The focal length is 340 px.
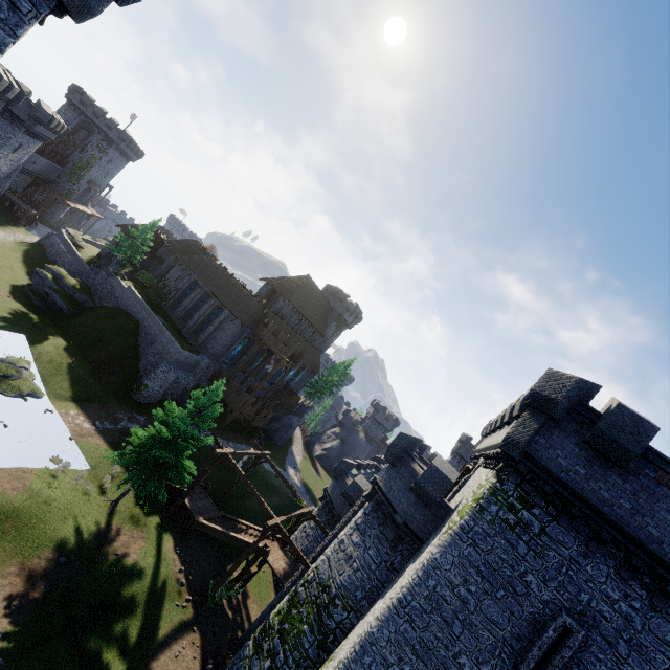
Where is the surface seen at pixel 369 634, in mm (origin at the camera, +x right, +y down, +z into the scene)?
(1289, 11366, 12695)

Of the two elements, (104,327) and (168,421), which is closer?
(168,421)

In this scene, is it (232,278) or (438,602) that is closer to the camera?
(438,602)

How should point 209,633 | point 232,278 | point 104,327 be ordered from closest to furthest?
point 209,633 < point 104,327 < point 232,278

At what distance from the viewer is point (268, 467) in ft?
151

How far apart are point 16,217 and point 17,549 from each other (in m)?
60.7

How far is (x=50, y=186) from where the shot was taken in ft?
203

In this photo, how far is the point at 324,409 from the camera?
247 feet

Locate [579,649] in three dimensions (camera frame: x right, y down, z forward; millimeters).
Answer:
(7878, 10139, 10797)

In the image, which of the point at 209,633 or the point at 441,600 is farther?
the point at 209,633

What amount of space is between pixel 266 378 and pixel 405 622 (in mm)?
28954

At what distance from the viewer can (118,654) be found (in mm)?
16234

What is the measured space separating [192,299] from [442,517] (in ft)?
126

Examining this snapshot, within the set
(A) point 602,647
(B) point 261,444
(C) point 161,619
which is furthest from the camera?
(B) point 261,444

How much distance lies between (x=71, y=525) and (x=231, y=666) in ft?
39.8

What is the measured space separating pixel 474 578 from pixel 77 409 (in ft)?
102

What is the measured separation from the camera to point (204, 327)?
4162cm

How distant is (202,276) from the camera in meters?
44.4

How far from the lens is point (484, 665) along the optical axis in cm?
1134

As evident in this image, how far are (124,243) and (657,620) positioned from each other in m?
54.9

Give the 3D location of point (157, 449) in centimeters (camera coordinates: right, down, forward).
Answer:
(-1132, 731, 2138)

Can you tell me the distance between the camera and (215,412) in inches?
901

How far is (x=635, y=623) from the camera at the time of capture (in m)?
10.6
